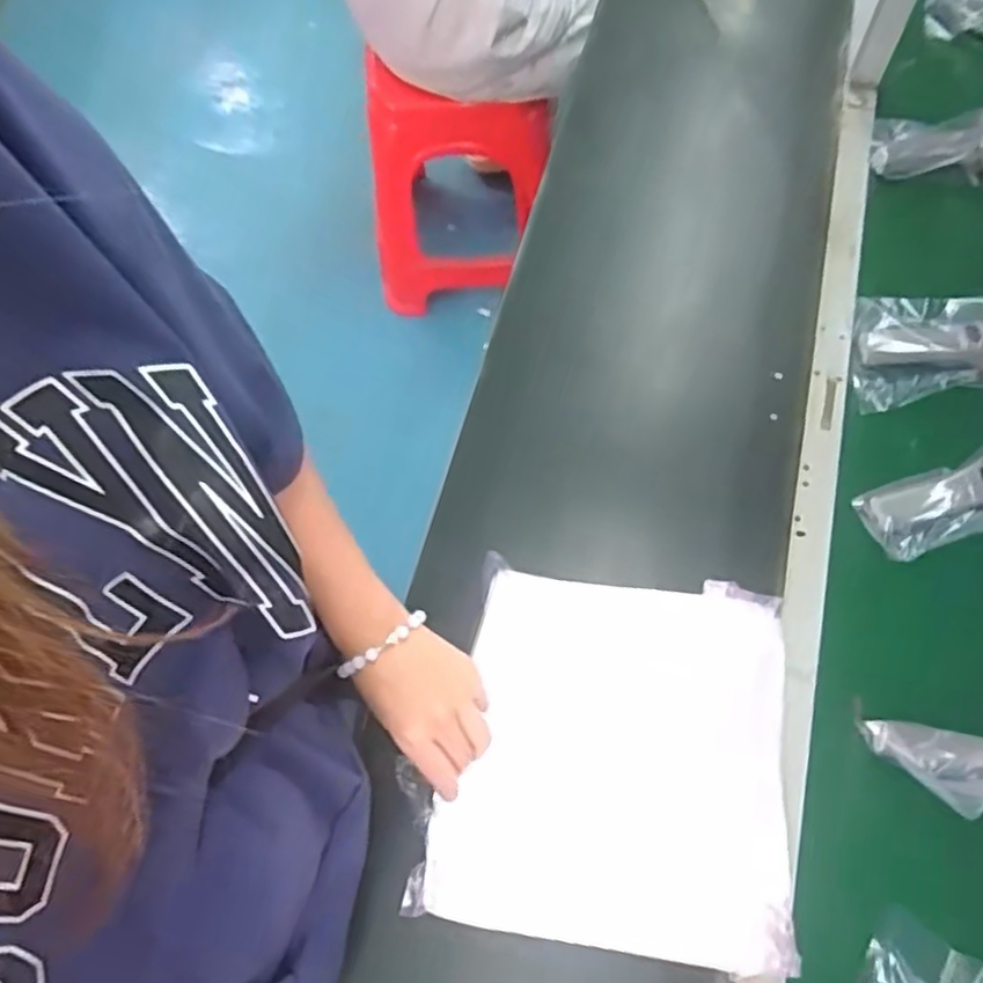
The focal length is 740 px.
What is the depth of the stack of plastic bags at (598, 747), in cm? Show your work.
Endpoints: (598, 584), (601, 950)
True size ≈ 27.7 cm
Size in pixels = √((601 - 598)² + (950 - 584)²) = 366 px
Depth = focal length × true size / size in pixels = 740 × 27.7 / 366 = 56.0 cm
